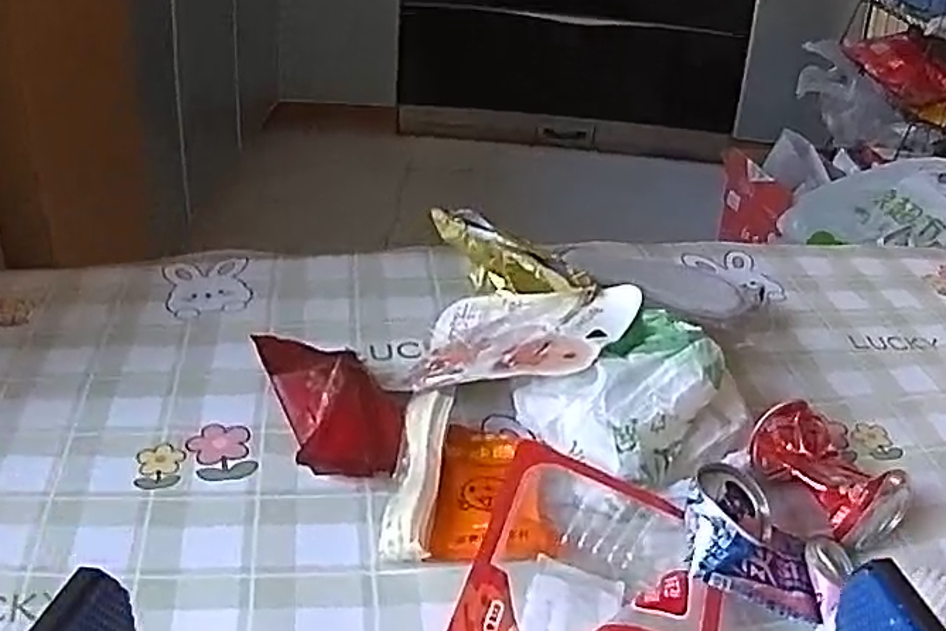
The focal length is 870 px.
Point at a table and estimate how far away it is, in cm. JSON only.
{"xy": [33, 498], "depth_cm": 47.7}
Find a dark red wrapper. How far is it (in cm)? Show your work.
Pixel: (337, 406)
Edges: (286, 419), (379, 384)
Span in the image = sqrt((379 - 286)^2 + (419 - 384)^2) = 99 px
Physical span: about 6.4 cm
Depth = focal length * physical span / span in the image = 870 * 6.4 / 99 = 56.2 cm
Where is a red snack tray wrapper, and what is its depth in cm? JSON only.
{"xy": [584, 597], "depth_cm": 43.4}
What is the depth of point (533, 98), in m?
2.268
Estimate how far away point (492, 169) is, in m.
2.169
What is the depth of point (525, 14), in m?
2.138
